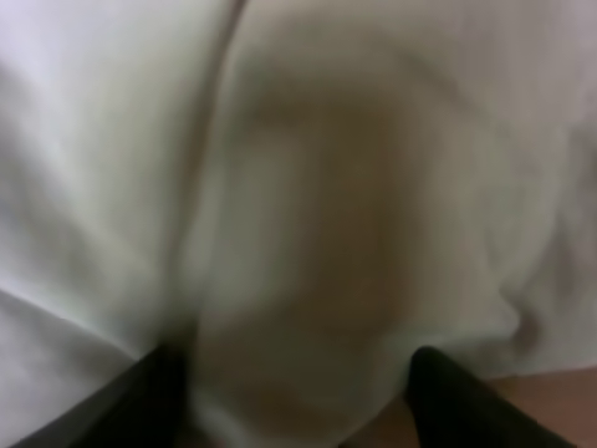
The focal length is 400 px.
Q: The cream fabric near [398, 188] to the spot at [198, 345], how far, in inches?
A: Around 2.3 in.
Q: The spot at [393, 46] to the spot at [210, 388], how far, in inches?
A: Around 3.5 in.
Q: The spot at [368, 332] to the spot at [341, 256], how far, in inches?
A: Around 0.8 in.
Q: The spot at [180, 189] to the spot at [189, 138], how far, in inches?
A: Around 0.5 in.
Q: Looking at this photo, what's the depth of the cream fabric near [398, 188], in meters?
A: Around 0.090 m.
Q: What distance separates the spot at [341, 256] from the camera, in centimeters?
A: Around 9.2 cm.
